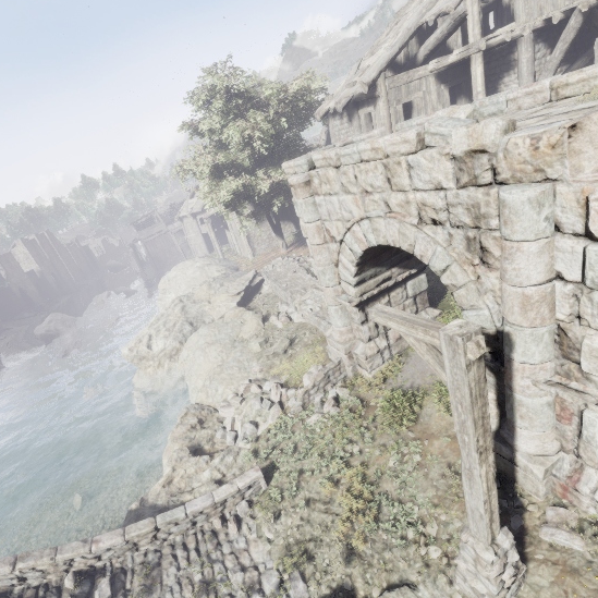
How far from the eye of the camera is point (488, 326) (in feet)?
19.6

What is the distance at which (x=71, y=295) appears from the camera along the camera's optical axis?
69.0 m

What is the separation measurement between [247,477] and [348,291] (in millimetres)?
5706

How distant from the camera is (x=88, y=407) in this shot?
71.2 ft

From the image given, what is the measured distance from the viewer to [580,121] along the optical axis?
3971 millimetres

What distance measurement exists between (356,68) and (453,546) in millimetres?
20412

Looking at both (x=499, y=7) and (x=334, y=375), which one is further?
(x=499, y=7)

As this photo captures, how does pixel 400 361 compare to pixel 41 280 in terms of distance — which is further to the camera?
pixel 41 280

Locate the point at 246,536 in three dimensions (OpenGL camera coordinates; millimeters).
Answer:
(-1293, -5840, -8243)

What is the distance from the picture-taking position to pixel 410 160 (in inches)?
234

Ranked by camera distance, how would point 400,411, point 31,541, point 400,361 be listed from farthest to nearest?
point 31,541 > point 400,361 > point 400,411

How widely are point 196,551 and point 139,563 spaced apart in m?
1.33

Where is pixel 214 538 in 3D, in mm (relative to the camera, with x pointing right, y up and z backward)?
(-2135, -6005, -8357)

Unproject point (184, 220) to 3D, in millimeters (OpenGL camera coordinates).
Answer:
(-15387, 10418, -46449)

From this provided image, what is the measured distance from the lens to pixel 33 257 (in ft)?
216

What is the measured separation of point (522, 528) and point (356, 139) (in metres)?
9.64

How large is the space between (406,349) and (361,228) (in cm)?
467

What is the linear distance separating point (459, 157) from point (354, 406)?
699 centimetres

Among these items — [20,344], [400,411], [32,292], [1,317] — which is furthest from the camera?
[32,292]

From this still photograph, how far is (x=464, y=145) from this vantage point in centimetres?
498

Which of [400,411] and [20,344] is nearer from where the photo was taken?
[400,411]

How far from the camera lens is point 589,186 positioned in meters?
3.99

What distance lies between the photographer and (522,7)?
13740 mm
